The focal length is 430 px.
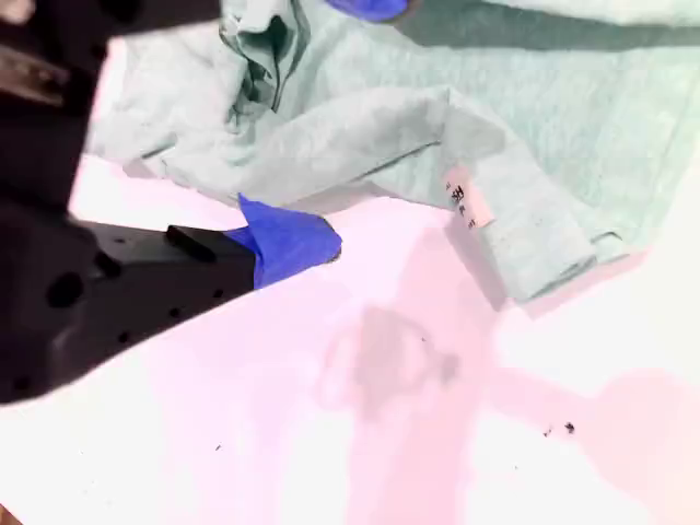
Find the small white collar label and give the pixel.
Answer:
(459, 197)

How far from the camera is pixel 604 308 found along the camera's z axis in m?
0.115

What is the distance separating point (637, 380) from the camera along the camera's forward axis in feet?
0.367

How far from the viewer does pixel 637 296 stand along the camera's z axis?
0.111 m

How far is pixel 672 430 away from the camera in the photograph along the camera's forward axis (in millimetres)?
108

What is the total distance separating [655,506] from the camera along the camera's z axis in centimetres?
10.9

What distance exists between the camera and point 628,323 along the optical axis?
11.2 cm

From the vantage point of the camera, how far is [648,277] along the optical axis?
10.9cm
